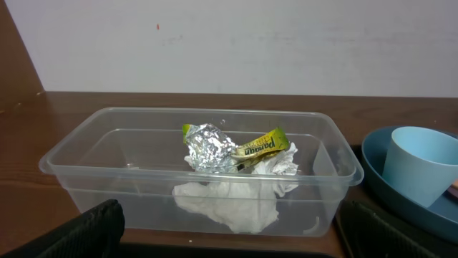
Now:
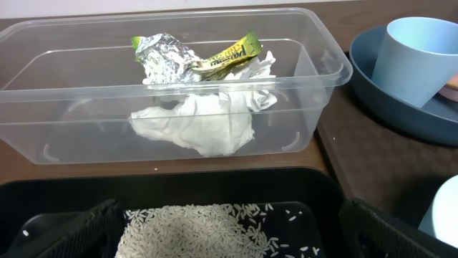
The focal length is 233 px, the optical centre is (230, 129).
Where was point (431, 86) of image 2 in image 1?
[435, 189]
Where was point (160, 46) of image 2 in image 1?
[204, 132]
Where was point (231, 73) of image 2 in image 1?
[262, 161]
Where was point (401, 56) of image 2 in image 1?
[406, 161]
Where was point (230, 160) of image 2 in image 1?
[257, 238]
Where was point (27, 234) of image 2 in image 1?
out of view
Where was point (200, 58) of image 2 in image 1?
[235, 144]
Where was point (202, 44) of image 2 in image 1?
[238, 133]
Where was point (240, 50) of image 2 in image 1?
[269, 141]
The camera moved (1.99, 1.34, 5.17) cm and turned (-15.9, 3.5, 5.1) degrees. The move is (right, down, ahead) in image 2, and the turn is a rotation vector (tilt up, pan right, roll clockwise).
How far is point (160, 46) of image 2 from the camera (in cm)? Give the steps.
In image 1: (204, 132)
Lens distortion: small
Corrected for the turn = (204, 132) rotated by (15.9, -3.5, -5.1) degrees = (186, 69)
Parallax in x = 186 − 160 = 26 px
Pixels from centre = 186 − 230 = -44 px
Depth = (focal length × move right − pixels from centre × move ahead) / parallax = (233 × 1.99 − (-44) × 5.17) / 26 = (463.67 − (-227.48)) / 26 = 691.15 / 26 = 26.6 cm
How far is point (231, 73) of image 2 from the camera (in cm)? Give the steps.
In image 1: (262, 161)
Lens distortion: small
Corrected for the turn = (262, 161) rotated by (15.9, -3.5, -5.1) degrees = (247, 94)
Parallax in y = 94 − 73 = 21 px
Pixels from centre = 94 − 129 = -35 px
Depth = (focal length × move down − pixels from centre × move ahead) / parallax = (233 × 1.34 − (-35) × 5.17) / 21 = (312.22 − (-180.95)) / 21 = 493.17 / 21 = 23.5 cm
